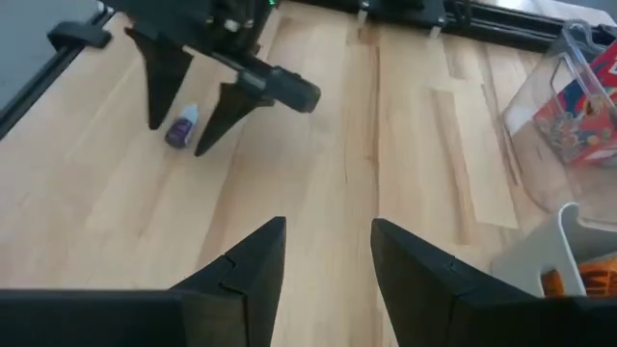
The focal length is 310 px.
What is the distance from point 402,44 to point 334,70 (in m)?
0.122

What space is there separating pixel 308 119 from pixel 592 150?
0.961ft

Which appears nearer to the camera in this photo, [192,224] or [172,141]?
[192,224]

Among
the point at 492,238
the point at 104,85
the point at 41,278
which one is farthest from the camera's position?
the point at 104,85

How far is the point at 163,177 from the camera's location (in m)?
0.269

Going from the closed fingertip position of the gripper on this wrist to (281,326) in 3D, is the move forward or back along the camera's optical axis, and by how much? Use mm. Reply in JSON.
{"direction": "forward", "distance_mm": 108}

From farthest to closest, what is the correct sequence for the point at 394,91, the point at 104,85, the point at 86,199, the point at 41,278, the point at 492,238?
the point at 394,91, the point at 104,85, the point at 492,238, the point at 86,199, the point at 41,278

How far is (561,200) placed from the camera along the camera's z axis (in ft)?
1.019

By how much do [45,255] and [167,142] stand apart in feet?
0.405

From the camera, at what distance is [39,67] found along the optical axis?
32.1 cm

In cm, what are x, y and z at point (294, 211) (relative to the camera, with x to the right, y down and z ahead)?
(-1.0, 3.1, 26.8)

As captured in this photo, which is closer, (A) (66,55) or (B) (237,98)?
(B) (237,98)

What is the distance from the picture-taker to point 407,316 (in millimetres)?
78

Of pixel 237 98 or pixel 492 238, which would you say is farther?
pixel 492 238

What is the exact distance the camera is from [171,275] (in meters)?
0.226

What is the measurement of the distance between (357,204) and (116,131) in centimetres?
23.2

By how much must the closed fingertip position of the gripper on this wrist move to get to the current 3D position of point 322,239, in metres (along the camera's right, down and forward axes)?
(0.003, 0.034, 0.147)

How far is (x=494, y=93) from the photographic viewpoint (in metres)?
0.393

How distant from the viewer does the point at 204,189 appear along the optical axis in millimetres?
268

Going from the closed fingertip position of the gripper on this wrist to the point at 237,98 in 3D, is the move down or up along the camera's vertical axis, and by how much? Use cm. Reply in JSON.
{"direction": "up", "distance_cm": 7.7}

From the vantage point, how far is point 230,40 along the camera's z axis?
8.74 inches

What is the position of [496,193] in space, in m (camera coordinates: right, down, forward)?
(0.188, 0.018, 0.307)

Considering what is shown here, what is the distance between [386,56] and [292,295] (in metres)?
0.322

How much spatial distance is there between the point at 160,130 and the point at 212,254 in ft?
0.446

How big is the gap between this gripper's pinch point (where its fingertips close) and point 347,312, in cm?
14.6

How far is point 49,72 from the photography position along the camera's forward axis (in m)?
0.317

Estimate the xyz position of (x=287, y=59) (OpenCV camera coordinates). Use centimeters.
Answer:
(-2.2, -14.0, 37.7)
